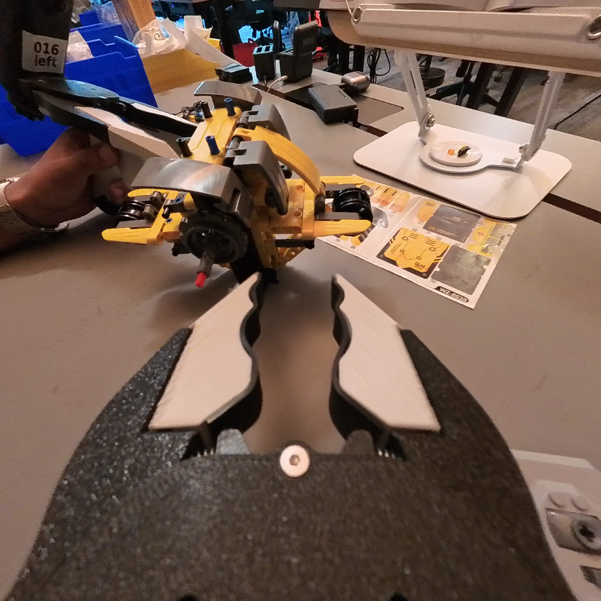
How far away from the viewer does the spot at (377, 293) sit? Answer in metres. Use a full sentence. The spot at (377, 293) sits 0.222 metres from the camera.
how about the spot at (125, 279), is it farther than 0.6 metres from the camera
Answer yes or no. No
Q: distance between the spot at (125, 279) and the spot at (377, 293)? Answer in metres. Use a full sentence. The spot at (125, 279) and the spot at (377, 293) are 0.250 metres apart.
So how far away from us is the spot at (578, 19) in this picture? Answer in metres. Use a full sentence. Seen from the camera, the spot at (578, 19) lies at a depth of 0.147 metres.
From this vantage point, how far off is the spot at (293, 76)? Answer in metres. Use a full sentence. The image puts the spot at (293, 76) at a depth of 0.585 metres.
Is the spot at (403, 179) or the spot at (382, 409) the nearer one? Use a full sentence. Of the spot at (403, 179) and the spot at (382, 409), the camera is closer to the spot at (382, 409).
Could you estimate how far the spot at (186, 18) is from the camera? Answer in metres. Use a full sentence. The spot at (186, 18) appears at a camera distance of 0.637 metres.
